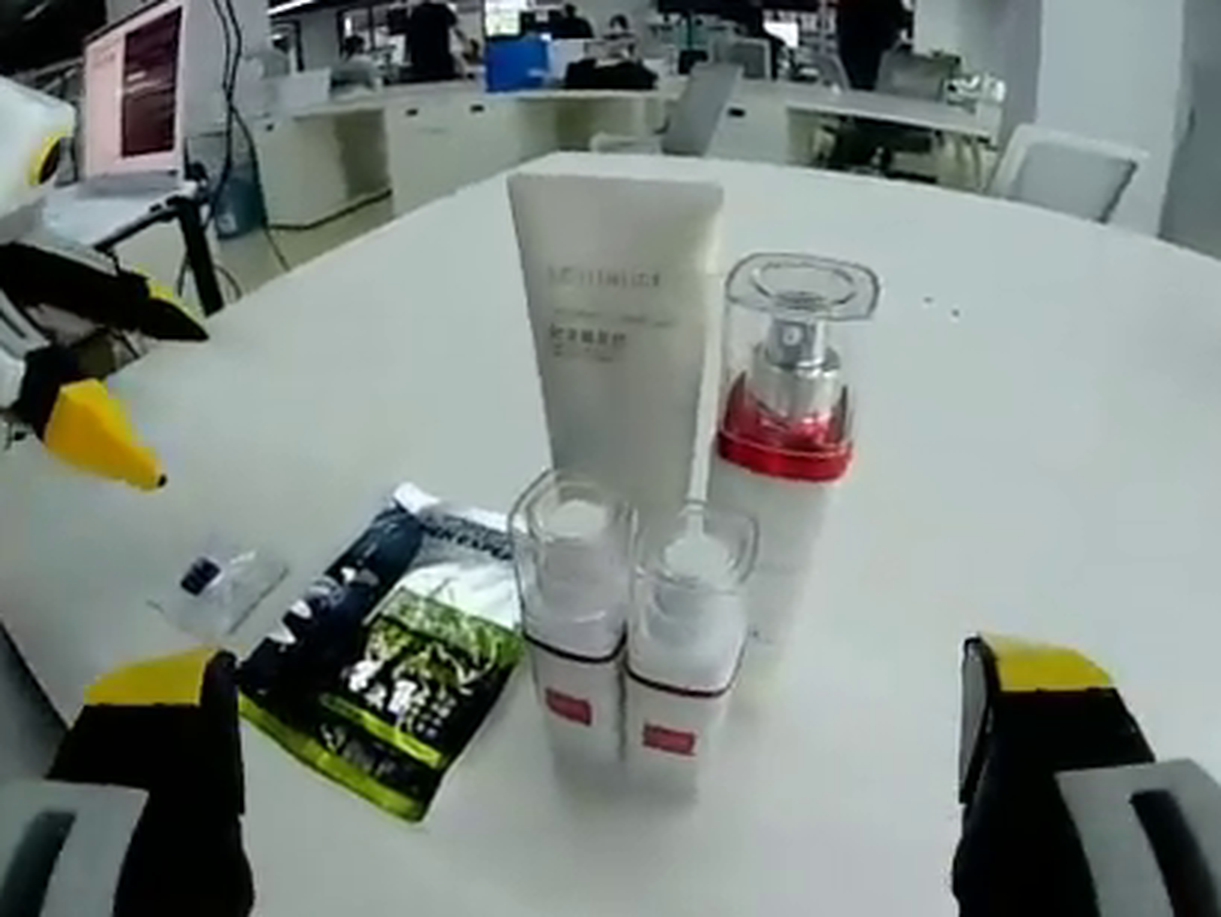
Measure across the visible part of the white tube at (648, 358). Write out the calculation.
Actual span ≈ 5.2 cm
Endpoints: (536, 356), (711, 360)
Apparent span = √((711 − 536)² + (360 − 356)²) = 175 px
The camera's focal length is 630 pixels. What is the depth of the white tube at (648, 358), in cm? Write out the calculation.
Depth = focal length × actual span / apparent span = 630 × 5.2 / 175 = 18.7 cm
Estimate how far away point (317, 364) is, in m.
0.487
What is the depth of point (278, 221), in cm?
352.1
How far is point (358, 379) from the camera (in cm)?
46.2
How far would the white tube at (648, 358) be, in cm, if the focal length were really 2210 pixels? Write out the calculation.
Depth = focal length × actual span / apparent span = 2210 × 5.2 / 175 = 65.7 cm
